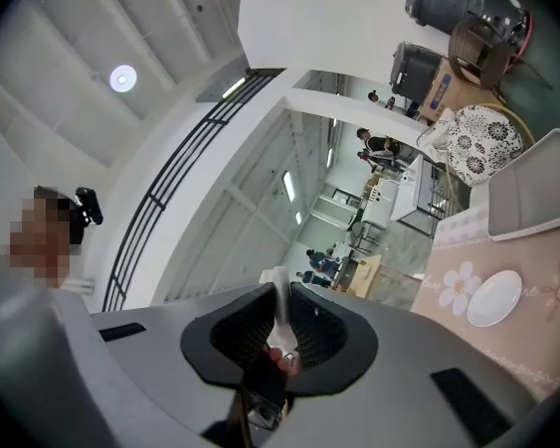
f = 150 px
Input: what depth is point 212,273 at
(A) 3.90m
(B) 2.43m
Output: (B) 2.43m
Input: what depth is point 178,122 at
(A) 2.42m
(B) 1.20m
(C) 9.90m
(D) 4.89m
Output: (A) 2.42m
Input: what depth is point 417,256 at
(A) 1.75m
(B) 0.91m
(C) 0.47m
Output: (A) 1.75m
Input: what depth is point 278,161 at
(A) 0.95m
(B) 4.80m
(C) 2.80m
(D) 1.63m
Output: (C) 2.80m
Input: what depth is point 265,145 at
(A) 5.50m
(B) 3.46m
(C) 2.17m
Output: (C) 2.17m
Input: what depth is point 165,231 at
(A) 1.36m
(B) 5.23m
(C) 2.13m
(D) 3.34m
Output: (A) 1.36m
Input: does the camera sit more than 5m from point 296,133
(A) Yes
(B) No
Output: (B) No
